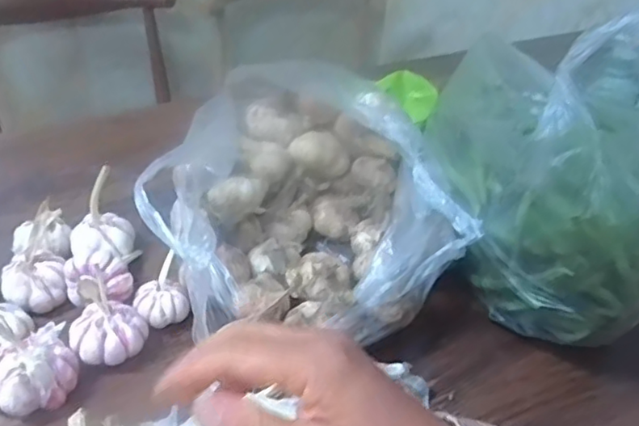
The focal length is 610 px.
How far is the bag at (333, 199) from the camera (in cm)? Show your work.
Edges: (141, 218), (478, 221)
Actual span ≈ 28.0 cm
Span in the image = √((478 − 141)² + (221 − 218)²) = 337 px
Depth = focal length × actual span ÷ span in the image = 610 × 28.0 ÷ 337 = 50.7 cm
